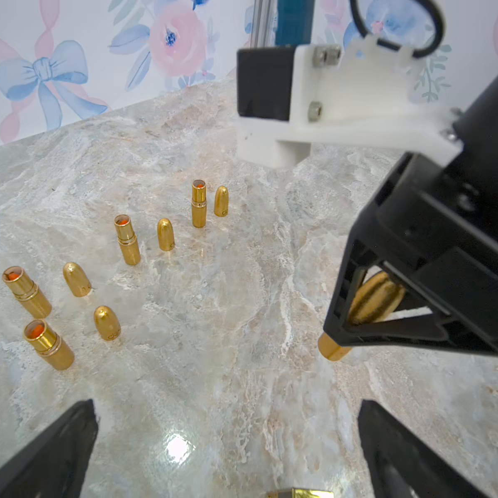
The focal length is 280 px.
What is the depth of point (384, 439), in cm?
8.0
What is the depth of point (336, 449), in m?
0.23
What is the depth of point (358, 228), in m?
0.10
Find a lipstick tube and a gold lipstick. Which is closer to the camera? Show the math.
Lipstick tube: pixel (52, 348), depth ≈ 22.3 cm
Gold lipstick: pixel (27, 291), depth ≈ 25.1 cm
Depths: 22.3 < 25.1
Closer: lipstick tube
